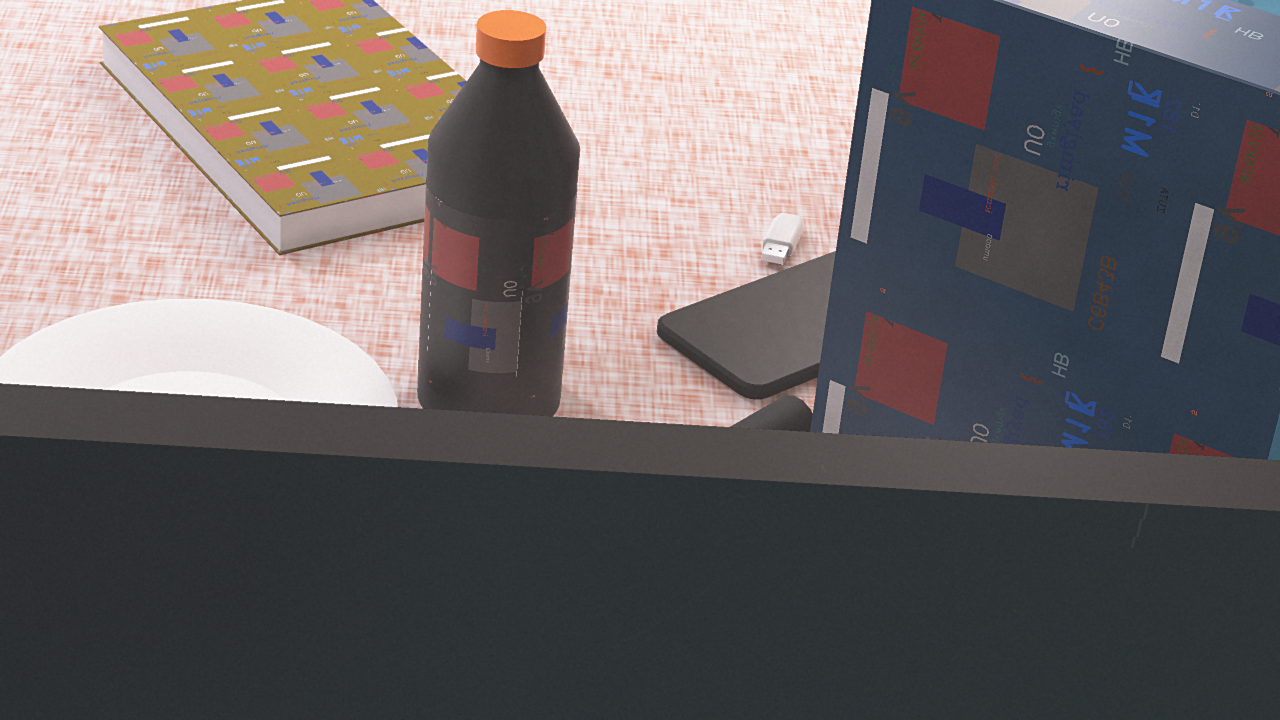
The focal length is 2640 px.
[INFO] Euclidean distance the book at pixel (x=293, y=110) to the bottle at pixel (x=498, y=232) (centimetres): 29.7
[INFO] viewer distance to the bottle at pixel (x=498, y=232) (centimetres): 115.1
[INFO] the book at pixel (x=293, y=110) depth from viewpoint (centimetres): 140.9
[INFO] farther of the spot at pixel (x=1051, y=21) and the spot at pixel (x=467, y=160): spot at pixel (x=467, y=160)
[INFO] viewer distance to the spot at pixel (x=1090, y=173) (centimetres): 94.1
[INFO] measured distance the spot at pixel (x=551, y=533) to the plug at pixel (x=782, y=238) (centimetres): 79.3
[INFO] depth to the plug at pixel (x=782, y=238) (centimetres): 136.5
